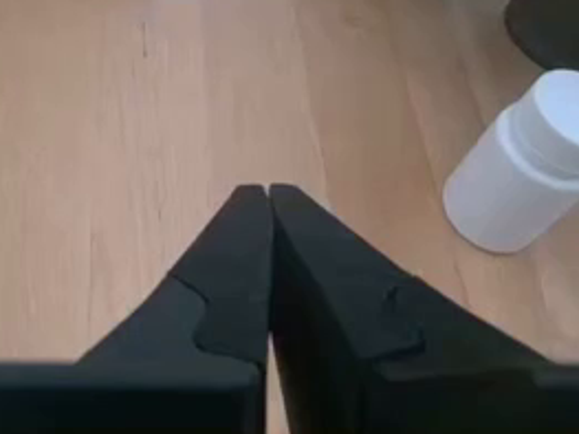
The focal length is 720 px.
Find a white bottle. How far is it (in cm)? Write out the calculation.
Pixel: (560, 133)
Endpoints: (496, 121), (577, 202)
Span in the image = √((577 - 496)² + (202 - 121)²) = 115 px
True span ≈ 4.0 cm
Depth = focal length · true span / span in the image = 720 · 4.0 / 115 = 25.0 cm
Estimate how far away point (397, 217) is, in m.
0.288
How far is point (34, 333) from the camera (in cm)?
23.8
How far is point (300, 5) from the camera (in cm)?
35.4
